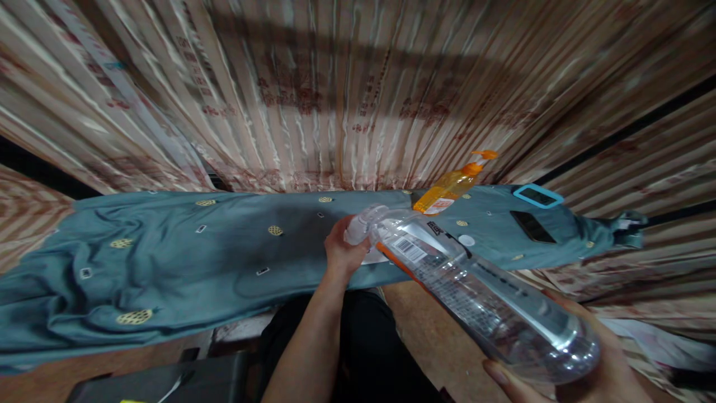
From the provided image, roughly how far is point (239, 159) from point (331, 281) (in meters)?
0.854

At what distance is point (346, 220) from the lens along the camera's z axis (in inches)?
12.44

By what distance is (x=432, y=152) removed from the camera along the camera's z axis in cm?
94.9

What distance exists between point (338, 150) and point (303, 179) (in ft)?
0.928

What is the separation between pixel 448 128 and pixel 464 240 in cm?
72.8

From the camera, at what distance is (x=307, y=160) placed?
906mm

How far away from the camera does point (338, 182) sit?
970 millimetres

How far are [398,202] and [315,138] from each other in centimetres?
55.8

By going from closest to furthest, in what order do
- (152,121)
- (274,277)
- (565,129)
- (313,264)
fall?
(274,277)
(313,264)
(152,121)
(565,129)

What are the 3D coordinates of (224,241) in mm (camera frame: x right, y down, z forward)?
(-287, 106, 401)

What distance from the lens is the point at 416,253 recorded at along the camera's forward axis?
0.185m

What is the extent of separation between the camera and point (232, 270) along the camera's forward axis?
0.359 m

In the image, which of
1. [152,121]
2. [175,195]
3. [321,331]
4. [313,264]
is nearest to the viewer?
[321,331]

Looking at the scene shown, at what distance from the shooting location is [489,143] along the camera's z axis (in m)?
1.064

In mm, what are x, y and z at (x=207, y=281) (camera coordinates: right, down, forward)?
(-271, 186, 335)

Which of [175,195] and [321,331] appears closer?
[321,331]

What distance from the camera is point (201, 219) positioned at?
0.426 metres

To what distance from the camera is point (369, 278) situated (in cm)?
39.4

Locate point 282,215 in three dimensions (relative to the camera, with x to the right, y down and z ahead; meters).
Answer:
(-0.187, 0.035, 0.477)

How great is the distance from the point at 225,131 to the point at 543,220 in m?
1.311

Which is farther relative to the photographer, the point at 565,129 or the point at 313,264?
the point at 565,129

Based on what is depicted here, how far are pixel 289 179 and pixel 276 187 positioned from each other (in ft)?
0.317
